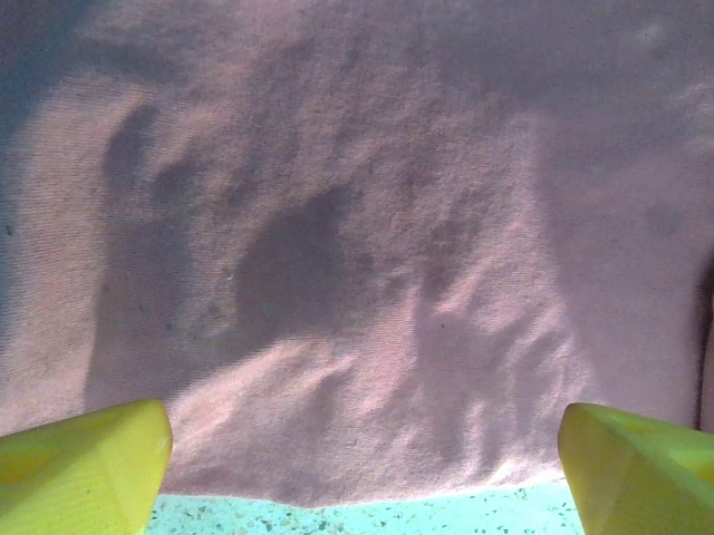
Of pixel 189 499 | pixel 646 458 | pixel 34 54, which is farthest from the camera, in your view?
pixel 189 499

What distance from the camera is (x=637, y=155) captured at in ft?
0.521

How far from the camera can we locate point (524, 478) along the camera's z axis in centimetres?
17.4

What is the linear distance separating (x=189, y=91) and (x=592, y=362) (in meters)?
0.175

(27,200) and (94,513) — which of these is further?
(27,200)

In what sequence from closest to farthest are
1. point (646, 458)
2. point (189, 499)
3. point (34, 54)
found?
1. point (646, 458)
2. point (34, 54)
3. point (189, 499)

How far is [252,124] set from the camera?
0.447 ft

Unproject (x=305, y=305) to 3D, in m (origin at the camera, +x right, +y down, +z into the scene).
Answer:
(-0.018, 0.013, 0.148)

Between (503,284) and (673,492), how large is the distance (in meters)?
0.101

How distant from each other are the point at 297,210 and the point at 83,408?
0.096 m

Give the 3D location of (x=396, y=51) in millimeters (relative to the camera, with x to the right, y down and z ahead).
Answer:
(13, -69, 139)

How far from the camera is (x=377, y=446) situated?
0.161 m

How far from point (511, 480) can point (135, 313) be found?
0.509 ft

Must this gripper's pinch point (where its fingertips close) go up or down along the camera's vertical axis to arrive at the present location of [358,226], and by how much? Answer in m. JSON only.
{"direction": "up", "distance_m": 0.048}

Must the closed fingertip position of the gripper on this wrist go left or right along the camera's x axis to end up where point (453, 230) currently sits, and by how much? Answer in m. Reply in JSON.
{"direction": "right", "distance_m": 0.032}

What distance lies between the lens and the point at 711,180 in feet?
0.542

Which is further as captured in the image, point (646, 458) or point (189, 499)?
point (189, 499)

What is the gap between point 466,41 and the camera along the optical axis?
0.467ft

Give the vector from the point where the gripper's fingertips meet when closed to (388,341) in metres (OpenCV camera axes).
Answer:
(0.010, -0.008, 0.062)

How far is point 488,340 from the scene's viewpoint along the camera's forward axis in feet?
0.529

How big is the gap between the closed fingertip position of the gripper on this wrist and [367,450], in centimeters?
7.6

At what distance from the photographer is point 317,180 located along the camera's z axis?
0.466 ft

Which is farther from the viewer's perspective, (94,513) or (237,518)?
(237,518)

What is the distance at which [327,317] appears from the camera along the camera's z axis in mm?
150

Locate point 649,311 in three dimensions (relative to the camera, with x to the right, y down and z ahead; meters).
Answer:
(0.116, 0.018, 0.170)

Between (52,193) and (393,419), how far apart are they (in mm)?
135

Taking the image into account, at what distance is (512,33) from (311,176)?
0.083m
